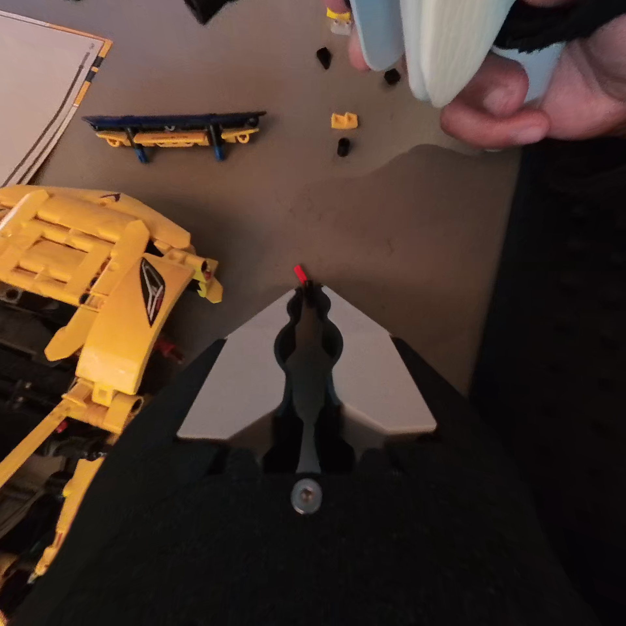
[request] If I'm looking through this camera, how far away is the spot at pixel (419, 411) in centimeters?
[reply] I'd say 7.0cm.
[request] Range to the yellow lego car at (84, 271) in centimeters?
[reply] 11.4cm, roughly.
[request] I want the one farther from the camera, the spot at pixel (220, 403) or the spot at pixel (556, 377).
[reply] The spot at pixel (556, 377) is deeper.
